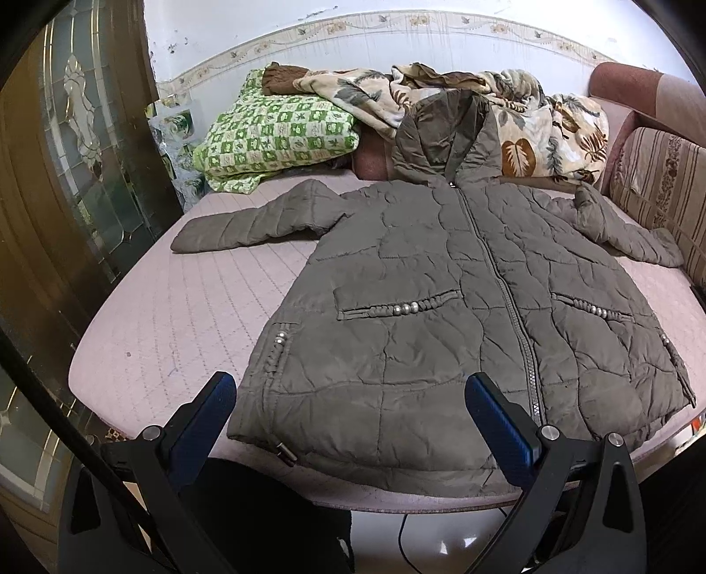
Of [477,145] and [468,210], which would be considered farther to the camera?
[477,145]

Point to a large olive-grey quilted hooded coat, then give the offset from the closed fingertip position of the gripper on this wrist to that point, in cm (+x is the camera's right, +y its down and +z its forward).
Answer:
(441,318), offset (9.0, -1.1, 13.1)

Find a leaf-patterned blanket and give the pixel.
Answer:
(521, 124)

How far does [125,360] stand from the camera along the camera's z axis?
304 mm

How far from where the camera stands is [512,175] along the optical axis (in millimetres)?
612

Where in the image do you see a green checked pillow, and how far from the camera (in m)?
(274, 133), 0.619 m

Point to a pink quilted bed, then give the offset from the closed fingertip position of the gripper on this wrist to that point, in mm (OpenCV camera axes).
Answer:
[168,327], offset (-284, 16, 219)

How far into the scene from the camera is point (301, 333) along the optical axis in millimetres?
266

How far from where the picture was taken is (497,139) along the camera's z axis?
20.47 inches

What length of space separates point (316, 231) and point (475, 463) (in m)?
0.406

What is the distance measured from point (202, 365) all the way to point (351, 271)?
0.224 m

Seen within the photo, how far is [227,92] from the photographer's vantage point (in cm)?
82.0

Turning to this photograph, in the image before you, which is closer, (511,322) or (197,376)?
(511,322)

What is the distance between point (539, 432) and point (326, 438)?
0.529 ft

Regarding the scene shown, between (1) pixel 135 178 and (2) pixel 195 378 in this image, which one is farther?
(1) pixel 135 178

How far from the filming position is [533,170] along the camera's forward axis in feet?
1.870

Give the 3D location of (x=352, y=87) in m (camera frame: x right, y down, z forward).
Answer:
(0.001, -0.559, 0.577)

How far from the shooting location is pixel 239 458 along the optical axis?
0.681 ft

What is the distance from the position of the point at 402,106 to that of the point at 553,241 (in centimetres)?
52.6

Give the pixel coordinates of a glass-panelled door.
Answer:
(66, 177)

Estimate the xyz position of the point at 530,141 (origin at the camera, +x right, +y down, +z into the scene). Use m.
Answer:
(0.496, -0.427, 0.546)

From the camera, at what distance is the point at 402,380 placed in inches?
8.41
